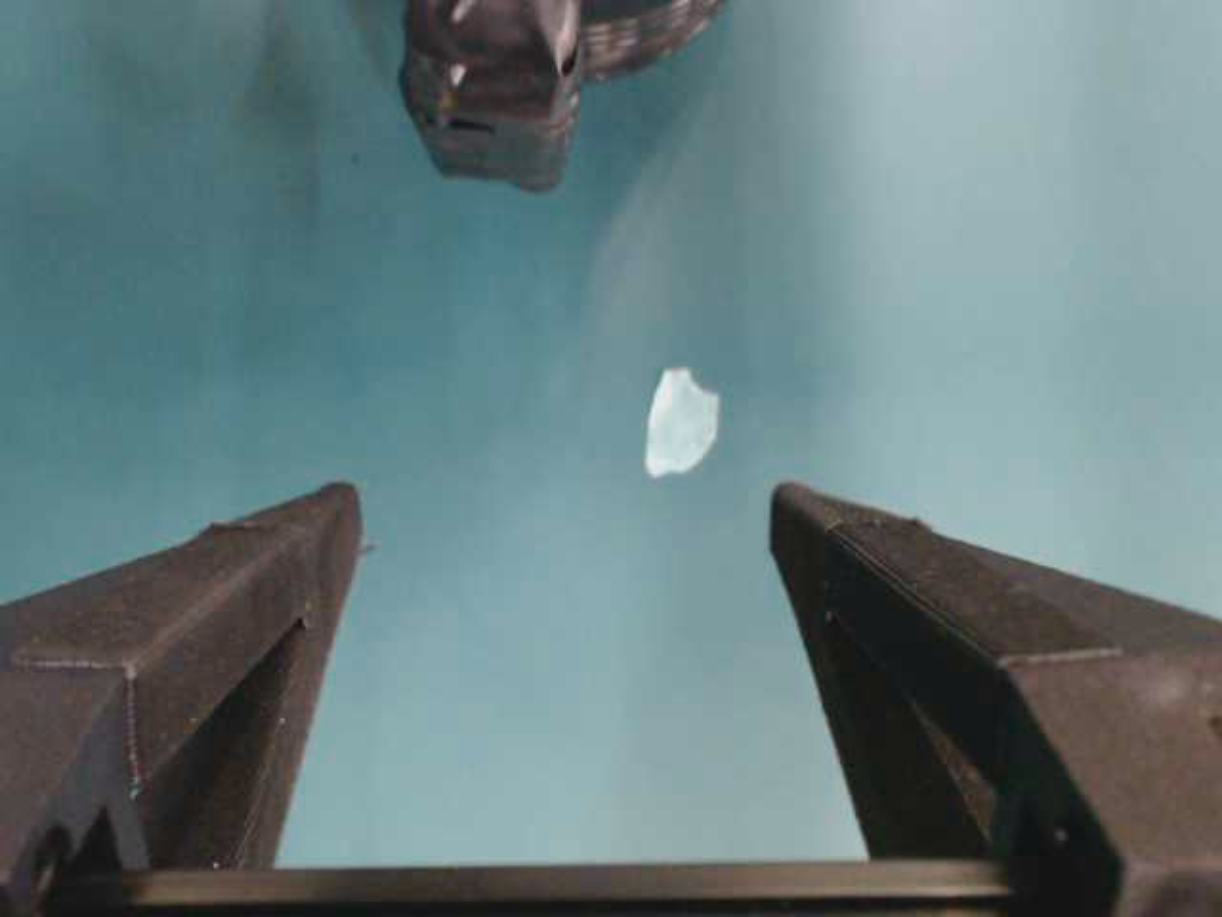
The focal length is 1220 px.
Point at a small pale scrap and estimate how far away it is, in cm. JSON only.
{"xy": [682, 423], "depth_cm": 21.0}
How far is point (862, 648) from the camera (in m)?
0.141
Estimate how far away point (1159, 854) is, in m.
0.078
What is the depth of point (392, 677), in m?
0.207
